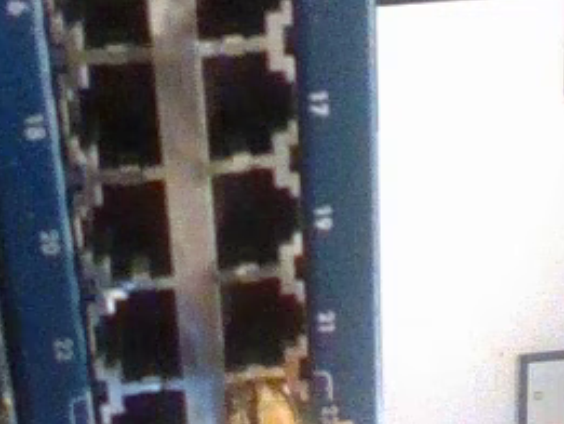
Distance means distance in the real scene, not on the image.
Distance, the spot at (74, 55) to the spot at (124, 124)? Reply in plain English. roughly 1.1 cm
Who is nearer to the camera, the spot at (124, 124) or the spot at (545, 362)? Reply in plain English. Looks like the spot at (124, 124).
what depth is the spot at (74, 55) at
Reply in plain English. Somewhere near 14.1 cm.
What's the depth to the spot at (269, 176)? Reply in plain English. Estimated at 15.2 cm.
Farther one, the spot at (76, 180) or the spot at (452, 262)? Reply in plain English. Farther: the spot at (452, 262)
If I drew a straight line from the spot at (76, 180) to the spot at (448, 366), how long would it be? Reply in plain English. Straight line: 312.5 cm.
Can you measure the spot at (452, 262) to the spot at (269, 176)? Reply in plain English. Approximately 292.9 cm.
